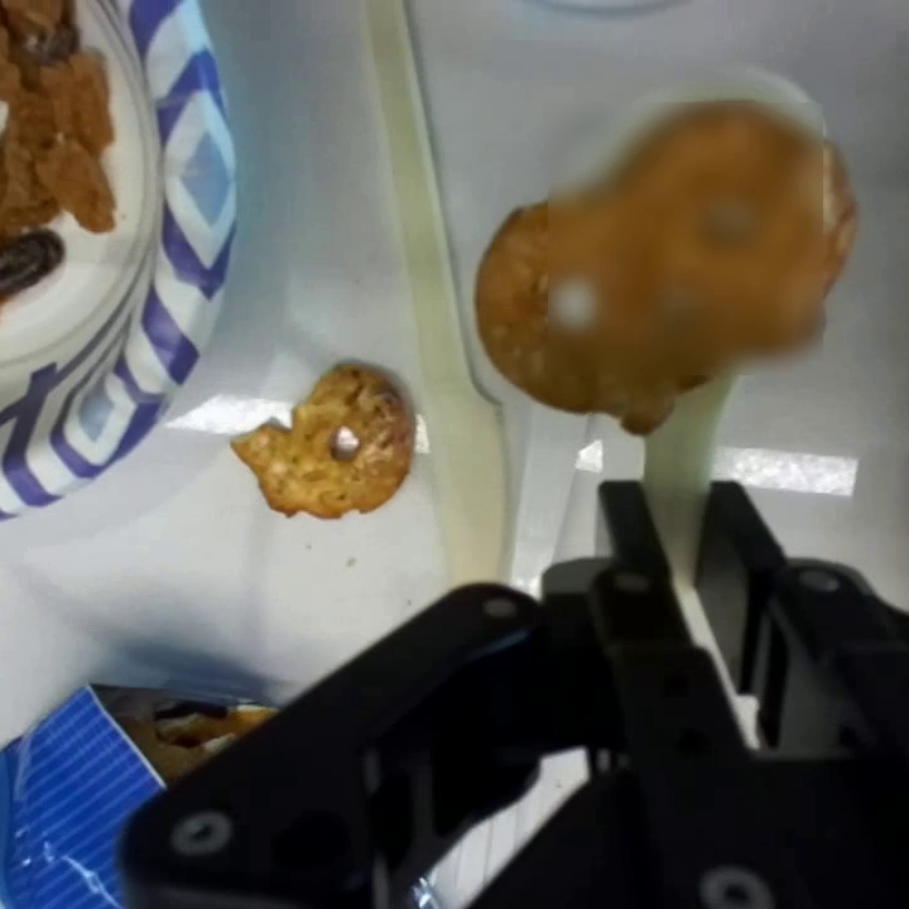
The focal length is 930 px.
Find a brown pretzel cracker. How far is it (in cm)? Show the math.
Position in the image: (321, 481)
Edges: (267, 502), (405, 402)
Apparent size = sqrt((405 - 267)^2 + (502 - 402)^2) = 170 px
Real size: about 4.1 cm
Distance = focal length * real size / apparent size = 930 * 4.1 / 170 = 22.4 cm
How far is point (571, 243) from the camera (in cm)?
14.4
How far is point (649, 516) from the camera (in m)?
0.152
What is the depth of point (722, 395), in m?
0.159
